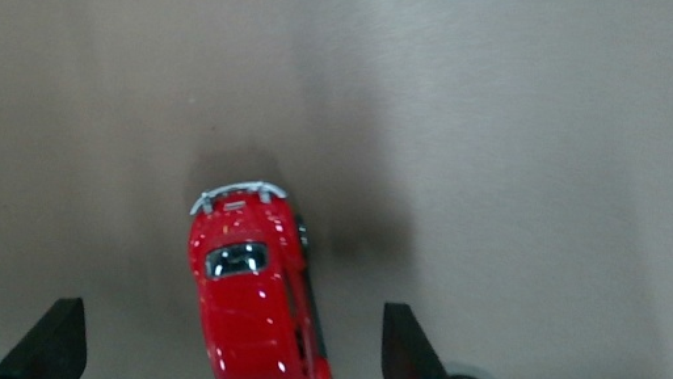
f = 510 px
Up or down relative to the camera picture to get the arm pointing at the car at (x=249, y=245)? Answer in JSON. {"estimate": "up"}
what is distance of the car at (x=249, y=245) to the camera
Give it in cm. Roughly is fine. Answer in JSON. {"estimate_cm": 18}
